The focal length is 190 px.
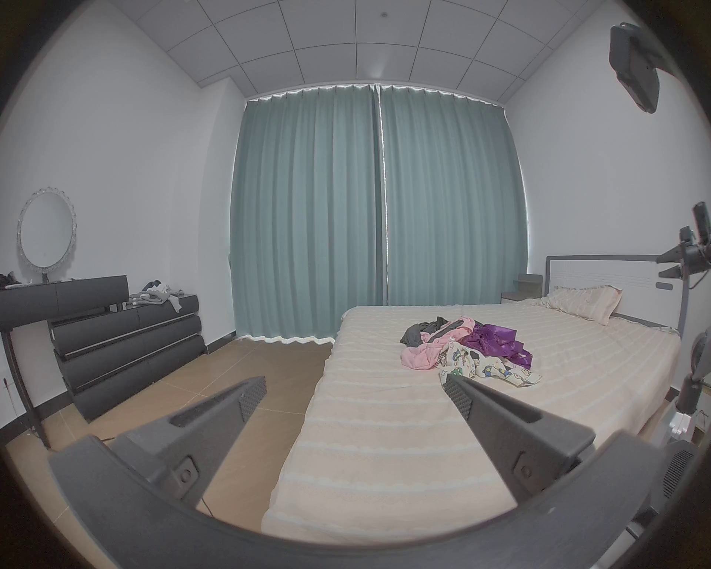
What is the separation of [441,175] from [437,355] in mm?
1838

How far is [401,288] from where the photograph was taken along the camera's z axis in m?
1.787

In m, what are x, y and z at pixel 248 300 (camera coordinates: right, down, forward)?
(-1.116, 0.164, 1.857)

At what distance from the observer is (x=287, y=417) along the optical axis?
2.755ft

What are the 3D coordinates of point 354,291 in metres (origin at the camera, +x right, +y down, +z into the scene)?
(0.000, 0.064, 1.813)

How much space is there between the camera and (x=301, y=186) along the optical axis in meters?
1.726

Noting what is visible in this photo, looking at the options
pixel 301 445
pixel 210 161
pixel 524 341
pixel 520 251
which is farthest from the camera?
pixel 520 251

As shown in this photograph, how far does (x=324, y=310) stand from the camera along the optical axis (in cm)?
185.8

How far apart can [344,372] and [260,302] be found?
5.232 feet

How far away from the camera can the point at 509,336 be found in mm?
538

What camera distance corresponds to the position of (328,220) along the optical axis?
5.786ft

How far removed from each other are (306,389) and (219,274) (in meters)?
1.387

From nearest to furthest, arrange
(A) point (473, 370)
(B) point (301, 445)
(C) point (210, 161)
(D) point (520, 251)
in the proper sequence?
(B) point (301, 445) → (A) point (473, 370) → (C) point (210, 161) → (D) point (520, 251)

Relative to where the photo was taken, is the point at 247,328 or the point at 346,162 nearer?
the point at 346,162

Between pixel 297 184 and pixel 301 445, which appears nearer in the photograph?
pixel 301 445

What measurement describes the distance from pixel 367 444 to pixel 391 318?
0.925 meters

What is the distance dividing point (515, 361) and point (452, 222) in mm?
1549

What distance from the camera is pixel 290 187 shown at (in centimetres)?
173.1

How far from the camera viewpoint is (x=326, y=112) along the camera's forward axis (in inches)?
64.15

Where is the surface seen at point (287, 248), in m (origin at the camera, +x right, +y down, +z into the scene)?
(-0.653, -0.351, 1.807)

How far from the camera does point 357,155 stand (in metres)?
1.673

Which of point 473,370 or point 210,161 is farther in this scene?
point 210,161

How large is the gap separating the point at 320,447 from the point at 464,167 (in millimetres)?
2383
